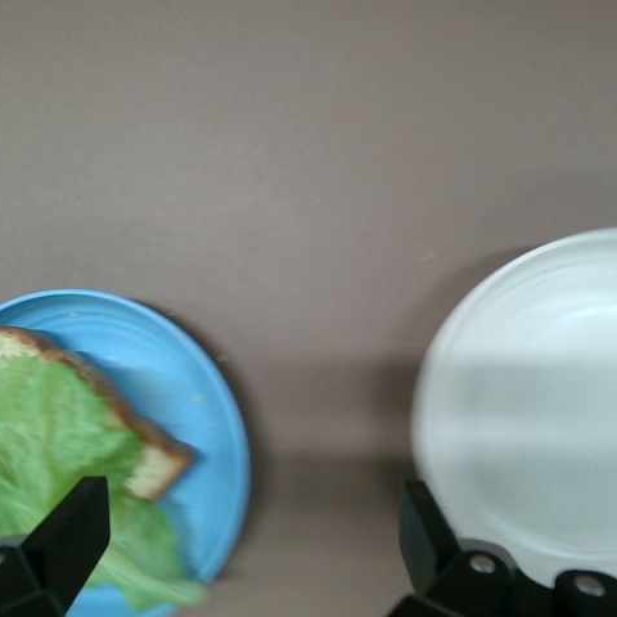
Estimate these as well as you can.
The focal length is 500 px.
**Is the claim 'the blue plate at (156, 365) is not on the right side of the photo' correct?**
yes

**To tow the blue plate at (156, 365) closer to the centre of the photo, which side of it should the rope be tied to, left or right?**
right

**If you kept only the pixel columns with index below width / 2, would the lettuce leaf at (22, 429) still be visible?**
yes

